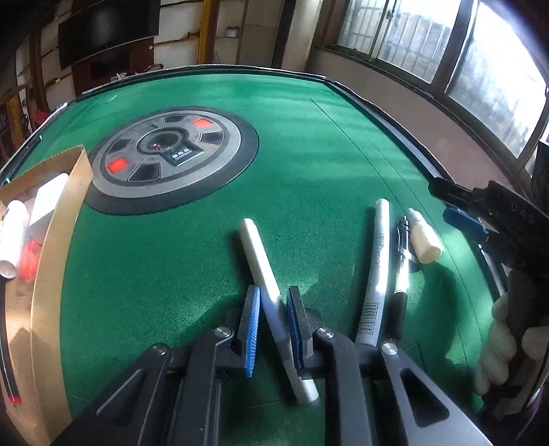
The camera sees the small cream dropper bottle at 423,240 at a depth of 15.9 centimeters.
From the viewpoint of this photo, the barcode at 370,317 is 12.4 centimeters away.
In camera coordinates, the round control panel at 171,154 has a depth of 20.3 centimeters.
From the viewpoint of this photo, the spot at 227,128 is 24.9 centimeters away.
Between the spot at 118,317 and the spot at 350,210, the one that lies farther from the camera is the spot at 350,210.
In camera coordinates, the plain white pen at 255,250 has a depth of 14.0 centimeters.
